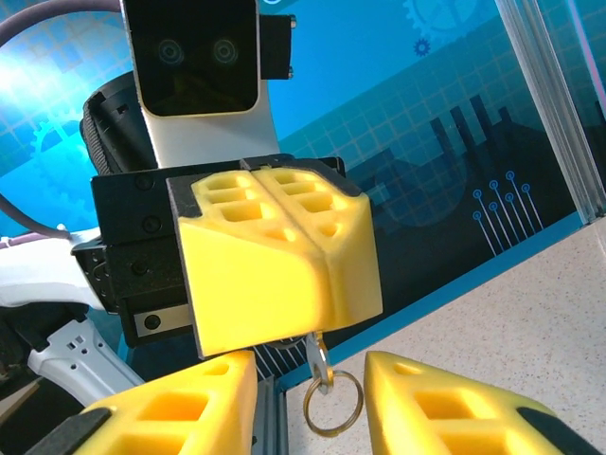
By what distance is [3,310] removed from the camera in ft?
1.22

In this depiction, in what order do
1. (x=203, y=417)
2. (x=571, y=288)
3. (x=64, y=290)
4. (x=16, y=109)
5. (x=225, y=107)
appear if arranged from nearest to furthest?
(x=203, y=417)
(x=225, y=107)
(x=64, y=290)
(x=571, y=288)
(x=16, y=109)

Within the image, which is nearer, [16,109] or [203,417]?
[203,417]

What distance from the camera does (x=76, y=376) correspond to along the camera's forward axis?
15.51 inches

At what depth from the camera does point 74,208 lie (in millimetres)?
672

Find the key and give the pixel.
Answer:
(316, 359)

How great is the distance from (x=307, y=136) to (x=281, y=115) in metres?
0.06

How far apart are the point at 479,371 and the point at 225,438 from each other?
53.3 centimetres

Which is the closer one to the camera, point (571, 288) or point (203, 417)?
point (203, 417)

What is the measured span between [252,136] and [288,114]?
553 mm

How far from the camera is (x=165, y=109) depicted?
0.434ft

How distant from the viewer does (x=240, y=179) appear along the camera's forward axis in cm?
11.5

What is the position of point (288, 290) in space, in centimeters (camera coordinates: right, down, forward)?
(-0.3, 1.2, 7.4)

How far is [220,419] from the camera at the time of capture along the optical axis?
0.202 ft

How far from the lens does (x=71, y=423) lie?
2.39 inches

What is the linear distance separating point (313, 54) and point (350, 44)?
69mm

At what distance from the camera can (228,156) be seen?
15.1cm

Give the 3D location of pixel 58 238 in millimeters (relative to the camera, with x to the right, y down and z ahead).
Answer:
(-217, 6, 324)
